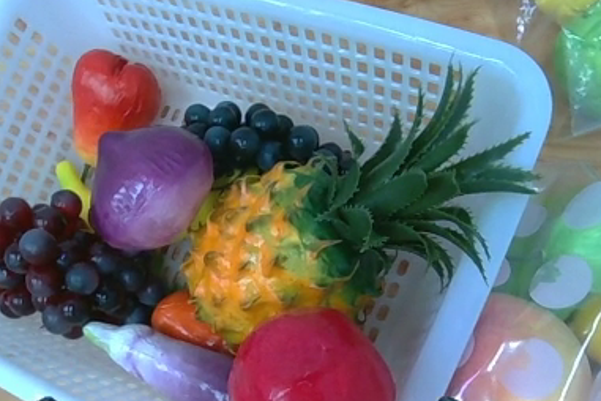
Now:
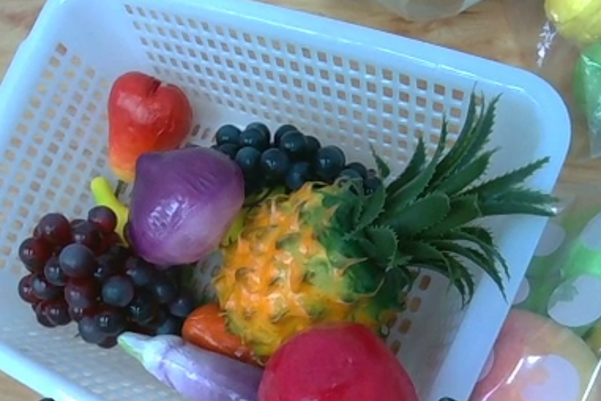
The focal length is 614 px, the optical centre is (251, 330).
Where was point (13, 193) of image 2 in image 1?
out of view
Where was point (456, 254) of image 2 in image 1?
[434, 235]
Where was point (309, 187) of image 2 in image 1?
[281, 166]
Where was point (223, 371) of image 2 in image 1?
[193, 361]
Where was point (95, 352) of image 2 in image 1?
[61, 344]
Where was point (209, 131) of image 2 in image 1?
[178, 113]
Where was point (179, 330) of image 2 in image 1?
[148, 319]
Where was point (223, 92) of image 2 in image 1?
[192, 71]
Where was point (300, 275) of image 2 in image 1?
[271, 259]
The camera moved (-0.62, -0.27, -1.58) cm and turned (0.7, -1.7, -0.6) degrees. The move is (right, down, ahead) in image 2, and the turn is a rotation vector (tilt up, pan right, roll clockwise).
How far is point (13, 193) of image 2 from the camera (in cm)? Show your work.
Match in image 1: out of view, so can't triangulate
Estimated depth ~ 43.3 cm
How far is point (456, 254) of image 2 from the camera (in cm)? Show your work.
Match in image 1: (434, 235)
Lens distortion: small
Corrected for the turn = (434, 235) rotated by (-0.7, 1.7, 0.6) degrees = (455, 244)
Parallax in y = 244 - 254 = -10 px
Pixels from centre = 244 - 330 = -86 px
Depth = (focal length * move down - pixels from centre * move ahead) / parallax = (614 * (-0.27) - (-86) * (-1.58)) / (-10) = (-165.78 - 135.88) / (-10) = -301.66 / (-10) = 30.2 cm
